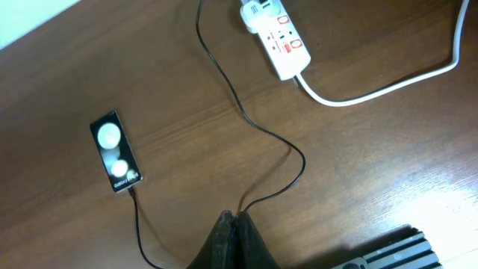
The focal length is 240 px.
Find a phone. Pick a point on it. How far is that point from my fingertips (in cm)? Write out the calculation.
Where the fingertips would meet: pixel (236, 223), depth: about 9.5 cm
Phone: pixel (120, 164), depth: about 50.4 cm
Forward = object depth - fingertip depth = 50.4 - 9.5 = 40.9 cm
Right of the fingertips: about -24.2 cm
Down from the fingertips: about 2.8 cm
Total distance = sqrt(forward^2 + right^2 + down^2) = sqrt(40.9^2 + (-24.2)^2 + 2.8^2) = 47.6 cm
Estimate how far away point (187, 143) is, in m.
0.49
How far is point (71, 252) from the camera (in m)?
0.51
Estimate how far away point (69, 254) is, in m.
0.51
